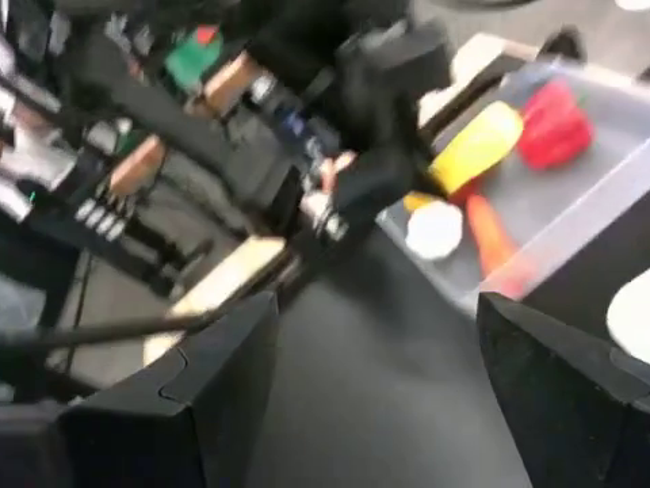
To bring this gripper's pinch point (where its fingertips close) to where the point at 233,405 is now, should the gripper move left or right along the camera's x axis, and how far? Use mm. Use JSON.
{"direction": "left", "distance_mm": 32}

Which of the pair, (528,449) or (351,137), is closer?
(528,449)

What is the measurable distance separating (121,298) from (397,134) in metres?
2.92

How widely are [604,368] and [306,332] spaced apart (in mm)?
521

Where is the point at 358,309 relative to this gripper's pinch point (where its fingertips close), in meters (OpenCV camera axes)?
(0.025, 0.062, 0.433)

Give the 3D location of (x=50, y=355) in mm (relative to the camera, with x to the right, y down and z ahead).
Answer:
(-355, 145, 586)

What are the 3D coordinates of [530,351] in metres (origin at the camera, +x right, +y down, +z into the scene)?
(0.038, 0.020, 0.080)

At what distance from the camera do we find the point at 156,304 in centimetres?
254.2

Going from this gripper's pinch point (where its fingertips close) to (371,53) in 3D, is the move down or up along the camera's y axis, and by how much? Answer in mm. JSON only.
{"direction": "up", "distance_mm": 147}

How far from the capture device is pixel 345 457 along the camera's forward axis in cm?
43.3

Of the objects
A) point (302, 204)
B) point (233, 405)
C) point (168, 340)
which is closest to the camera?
point (233, 405)

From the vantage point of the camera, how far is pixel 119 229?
1.90m

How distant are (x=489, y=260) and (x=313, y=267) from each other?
0.28 metres

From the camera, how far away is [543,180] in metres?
0.47

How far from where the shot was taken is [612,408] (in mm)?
59

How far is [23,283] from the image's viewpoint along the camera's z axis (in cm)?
334.3

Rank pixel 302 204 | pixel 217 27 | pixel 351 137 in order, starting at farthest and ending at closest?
pixel 302 204 > pixel 351 137 > pixel 217 27

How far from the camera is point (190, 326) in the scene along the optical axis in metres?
0.62

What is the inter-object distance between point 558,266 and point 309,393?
302mm

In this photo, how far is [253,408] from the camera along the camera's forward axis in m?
0.09

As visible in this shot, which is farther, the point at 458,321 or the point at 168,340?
the point at 168,340

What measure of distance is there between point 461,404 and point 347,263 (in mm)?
260

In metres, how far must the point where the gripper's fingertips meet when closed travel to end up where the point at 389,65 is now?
0.23

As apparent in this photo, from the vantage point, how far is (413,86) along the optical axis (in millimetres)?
303

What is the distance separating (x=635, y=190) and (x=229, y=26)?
1.195ft

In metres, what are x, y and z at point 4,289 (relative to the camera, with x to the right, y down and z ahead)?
(-2.312, 0.328, 3.285)
